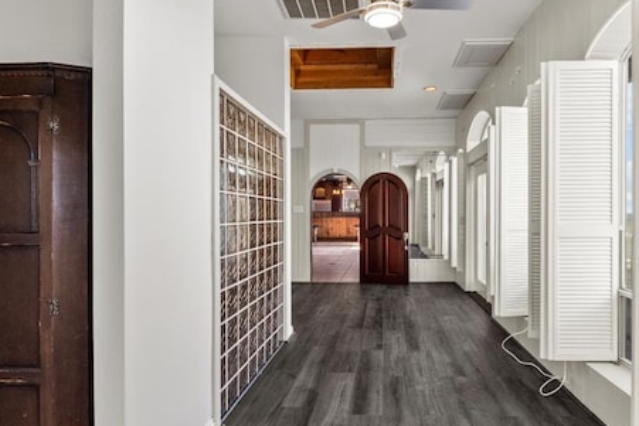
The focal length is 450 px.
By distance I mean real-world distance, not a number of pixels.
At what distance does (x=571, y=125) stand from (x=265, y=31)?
10.3 ft

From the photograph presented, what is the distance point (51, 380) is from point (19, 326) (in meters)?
0.26

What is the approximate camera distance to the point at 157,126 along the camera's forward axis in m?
2.16

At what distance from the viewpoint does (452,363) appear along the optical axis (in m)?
3.84

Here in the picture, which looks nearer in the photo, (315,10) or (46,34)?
(46,34)

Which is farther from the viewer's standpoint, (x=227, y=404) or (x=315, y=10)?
(x=315, y=10)

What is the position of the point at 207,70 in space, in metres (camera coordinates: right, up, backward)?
(-0.66, 0.86, -2.80)

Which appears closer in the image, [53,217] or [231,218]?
[53,217]

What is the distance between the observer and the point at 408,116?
26.8ft

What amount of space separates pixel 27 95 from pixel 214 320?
1.53 meters

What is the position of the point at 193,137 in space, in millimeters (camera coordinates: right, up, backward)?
(-680, 412, -2573)

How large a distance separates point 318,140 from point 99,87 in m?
6.76

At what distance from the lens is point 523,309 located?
13.1 ft

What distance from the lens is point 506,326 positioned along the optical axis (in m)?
4.73

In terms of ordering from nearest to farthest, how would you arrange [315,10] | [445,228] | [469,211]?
[315,10] → [469,211] → [445,228]

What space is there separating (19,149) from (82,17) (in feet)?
2.05

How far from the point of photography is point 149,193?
2.09 meters

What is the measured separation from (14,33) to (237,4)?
233 cm

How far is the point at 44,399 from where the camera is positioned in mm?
1947

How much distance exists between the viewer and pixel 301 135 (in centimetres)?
864

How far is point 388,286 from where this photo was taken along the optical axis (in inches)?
316

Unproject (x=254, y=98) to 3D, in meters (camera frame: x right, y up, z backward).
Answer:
(-0.65, 1.18, -4.75)

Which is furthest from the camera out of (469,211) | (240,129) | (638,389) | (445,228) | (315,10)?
(445,228)
